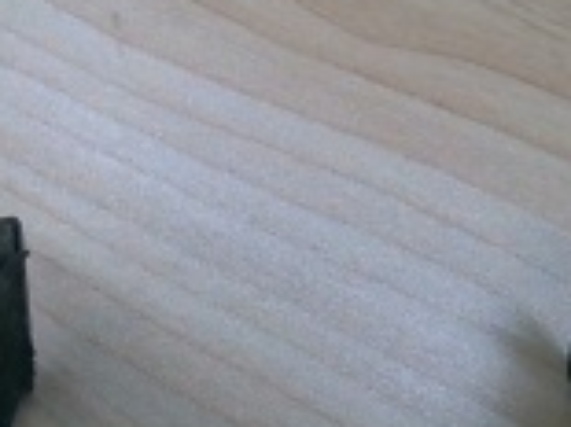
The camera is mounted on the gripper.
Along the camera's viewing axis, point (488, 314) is 113 millimetres out.
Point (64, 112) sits 125 millimetres from the camera.
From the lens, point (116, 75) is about 129 millimetres away.
